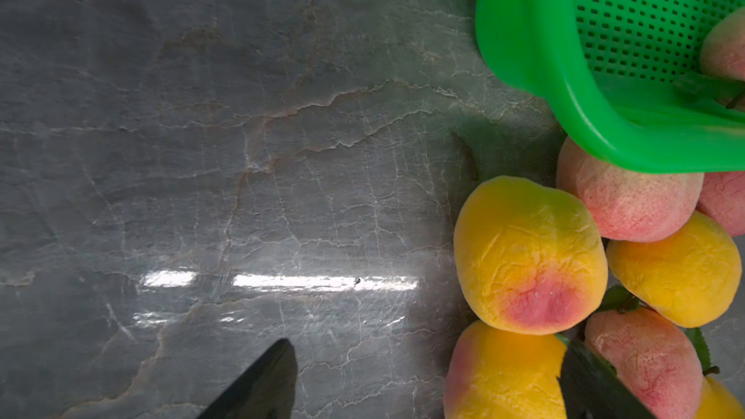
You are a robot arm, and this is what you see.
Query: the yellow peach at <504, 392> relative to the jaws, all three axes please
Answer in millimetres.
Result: 41 millimeters right, 81 millimeters down, 40 millimeters forward
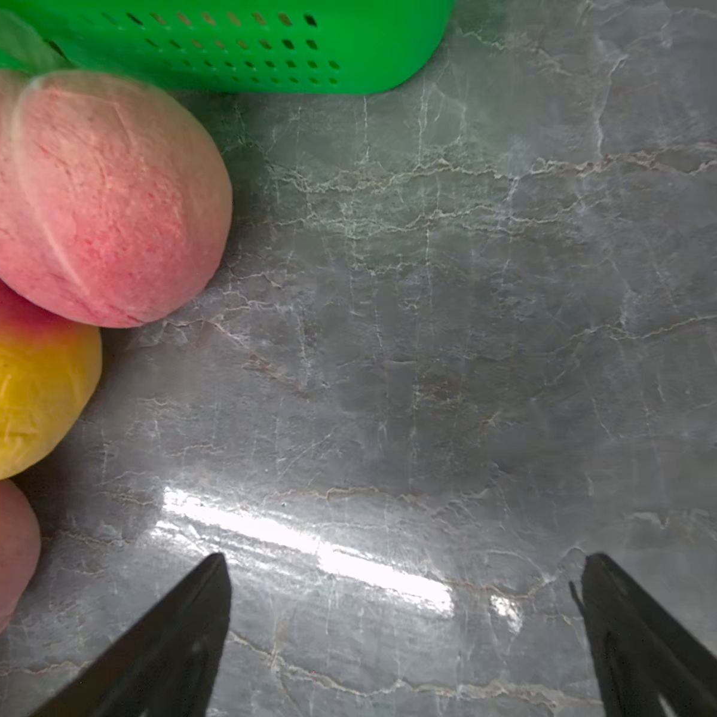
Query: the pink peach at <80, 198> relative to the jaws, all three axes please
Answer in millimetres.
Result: 86 millimeters left, 74 millimeters up, 49 millimeters forward
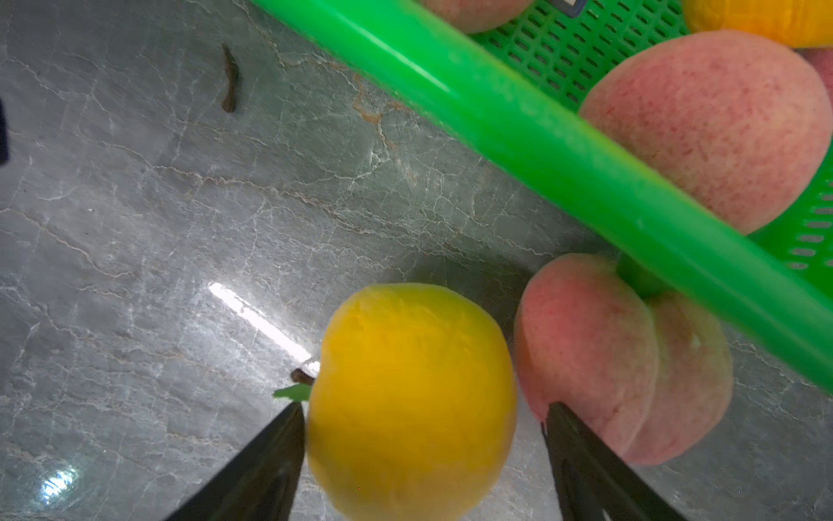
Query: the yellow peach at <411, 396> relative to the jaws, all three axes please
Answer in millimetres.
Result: 4 millimeters left, 14 millimeters up, 2 millimeters back
